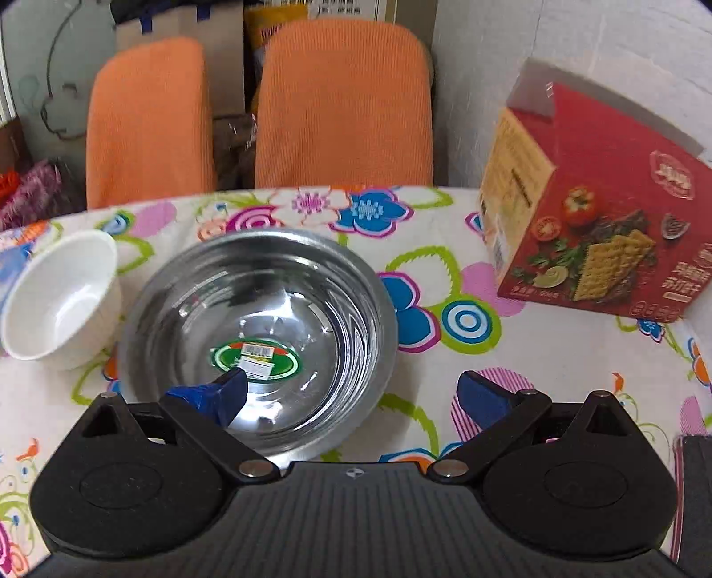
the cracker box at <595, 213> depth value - 16 centimetres
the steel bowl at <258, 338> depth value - 18 centimetres
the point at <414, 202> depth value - 31 centimetres
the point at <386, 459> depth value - 16 centimetres
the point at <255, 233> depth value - 19 centimetres
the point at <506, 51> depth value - 50 centimetres
